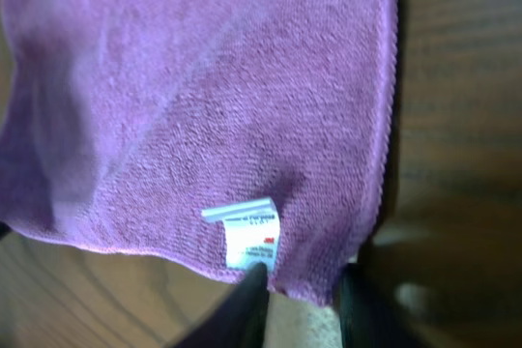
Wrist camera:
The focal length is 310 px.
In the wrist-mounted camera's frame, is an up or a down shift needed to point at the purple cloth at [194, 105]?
up
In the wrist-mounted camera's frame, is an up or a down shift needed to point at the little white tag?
up
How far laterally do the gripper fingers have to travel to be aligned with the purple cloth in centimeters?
left 4.4 centimetres
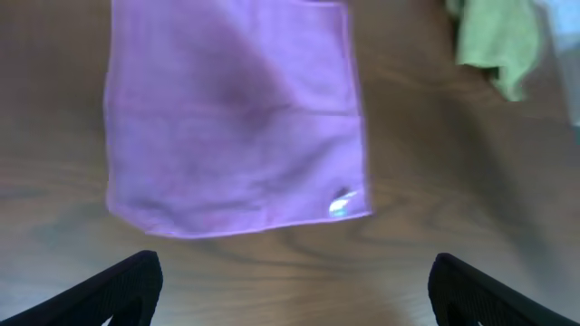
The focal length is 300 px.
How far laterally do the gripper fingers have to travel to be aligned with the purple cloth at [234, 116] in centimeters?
left 6.5 centimetres
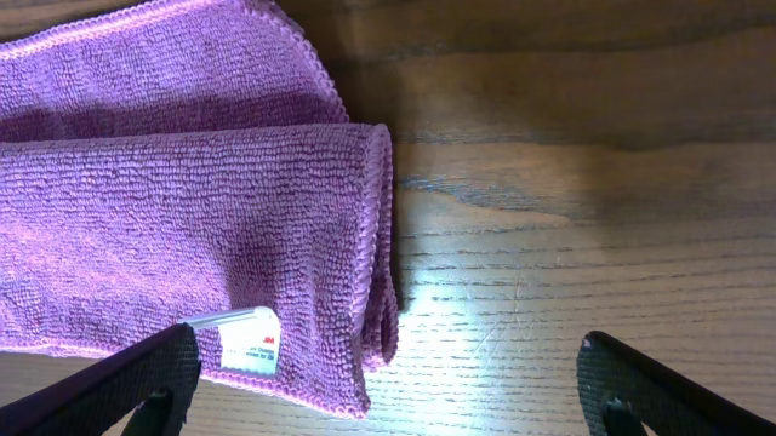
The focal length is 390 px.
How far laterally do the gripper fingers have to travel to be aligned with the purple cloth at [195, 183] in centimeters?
left 5.4 centimetres
